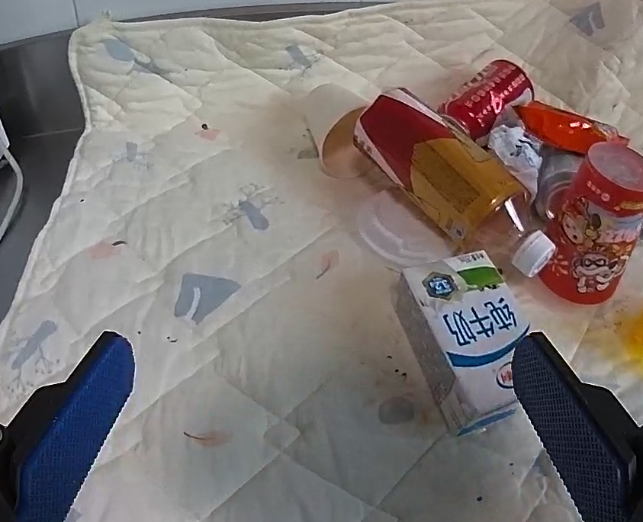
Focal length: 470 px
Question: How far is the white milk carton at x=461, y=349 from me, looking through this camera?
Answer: It's about 258 millimetres away.

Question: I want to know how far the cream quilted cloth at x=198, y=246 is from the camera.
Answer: That's 364 millimetres.

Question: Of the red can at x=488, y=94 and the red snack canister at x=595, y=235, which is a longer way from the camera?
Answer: Probably the red can.

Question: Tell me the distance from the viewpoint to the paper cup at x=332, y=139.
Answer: I'd estimate 394 millimetres.

